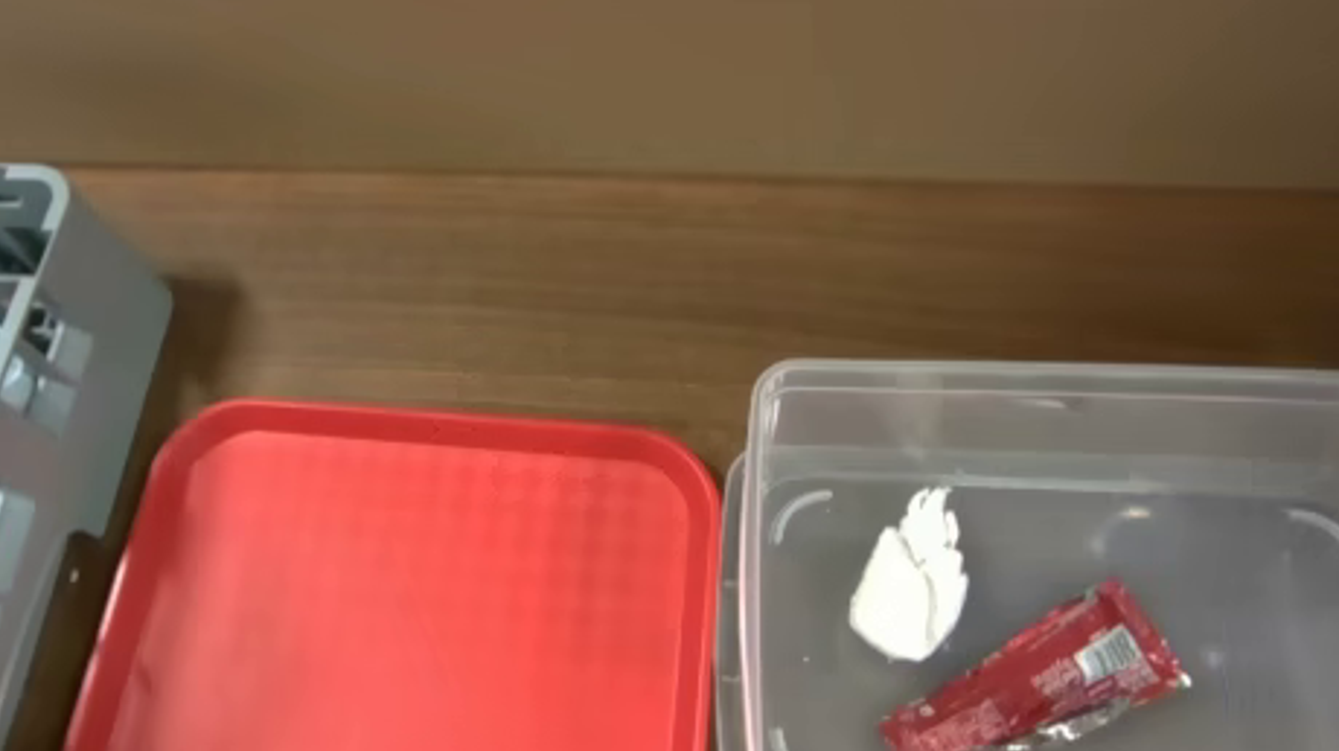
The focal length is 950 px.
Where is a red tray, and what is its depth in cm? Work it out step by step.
Position in the image: (385, 737)
Endpoints: (83, 695), (705, 729)
Span in the image = sqrt((705 - 83)**2 + (729 - 695)**2) = 623 px
Actual span ~ 30.0 cm
Depth = focal length * actual span / span in the image = 950 * 30.0 / 623 = 45.7 cm
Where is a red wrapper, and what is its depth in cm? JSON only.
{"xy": [1090, 662], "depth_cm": 41.4}
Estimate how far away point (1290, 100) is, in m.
0.47
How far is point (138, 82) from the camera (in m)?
0.54
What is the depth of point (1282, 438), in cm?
40.1
